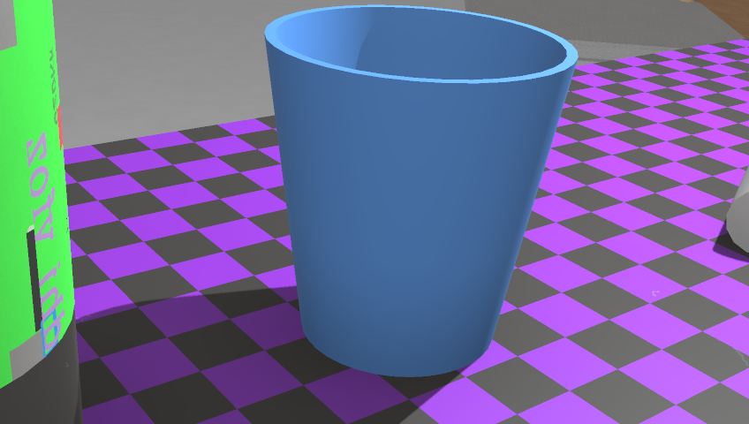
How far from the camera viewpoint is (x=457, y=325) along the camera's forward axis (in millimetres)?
268

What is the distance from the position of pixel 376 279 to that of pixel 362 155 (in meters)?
0.037

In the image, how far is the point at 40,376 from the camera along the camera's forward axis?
200 millimetres

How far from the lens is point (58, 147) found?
198 millimetres

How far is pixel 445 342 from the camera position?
0.269m

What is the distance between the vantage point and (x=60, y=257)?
7.99 inches

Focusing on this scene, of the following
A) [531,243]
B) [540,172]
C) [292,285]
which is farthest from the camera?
[531,243]

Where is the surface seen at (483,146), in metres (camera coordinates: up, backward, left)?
(0.016, -0.236, -0.027)

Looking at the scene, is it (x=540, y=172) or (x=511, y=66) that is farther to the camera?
(x=511, y=66)

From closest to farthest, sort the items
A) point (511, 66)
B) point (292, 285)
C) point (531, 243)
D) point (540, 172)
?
point (540, 172) → point (511, 66) → point (292, 285) → point (531, 243)

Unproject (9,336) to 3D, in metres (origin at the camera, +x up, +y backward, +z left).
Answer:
(-0.025, -0.188, 0.072)

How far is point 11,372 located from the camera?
0.626 feet

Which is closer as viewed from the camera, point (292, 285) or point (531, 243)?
point (292, 285)

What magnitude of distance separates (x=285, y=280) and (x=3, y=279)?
0.146 m

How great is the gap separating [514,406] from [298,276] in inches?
2.85

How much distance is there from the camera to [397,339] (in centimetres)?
26.6

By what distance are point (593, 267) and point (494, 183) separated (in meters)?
0.116

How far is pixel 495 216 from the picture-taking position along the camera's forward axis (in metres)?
0.252

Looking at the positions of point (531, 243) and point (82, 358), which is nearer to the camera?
point (82, 358)

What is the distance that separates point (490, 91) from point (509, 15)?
1.355 m

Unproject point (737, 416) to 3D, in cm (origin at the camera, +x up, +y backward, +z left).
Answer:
(-5.7, -26.6, -10.2)

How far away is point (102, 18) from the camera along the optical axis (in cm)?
327.7
